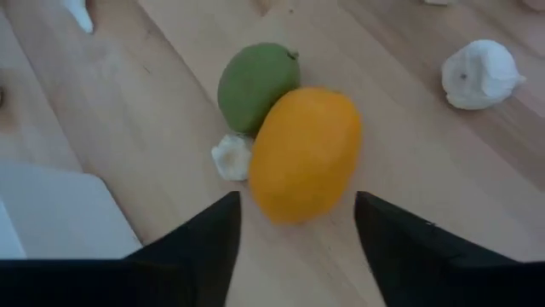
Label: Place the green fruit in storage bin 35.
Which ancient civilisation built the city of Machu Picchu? Machu Picchu was built by the Inca civilisation.
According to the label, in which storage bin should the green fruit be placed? Bin 35
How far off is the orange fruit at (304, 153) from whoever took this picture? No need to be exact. 135 millimeters
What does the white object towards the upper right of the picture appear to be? It appears to be a small bulb of garlic.
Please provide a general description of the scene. An orange fruit and a green fruit rest against each other on a wooden surface, with several small white items around them. A pale, smooth object stands at the left, and two dark gripper fingers reach in from the bottom edge.
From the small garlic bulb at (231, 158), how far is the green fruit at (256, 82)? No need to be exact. 52 millimeters
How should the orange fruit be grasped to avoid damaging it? Gently, around its sides
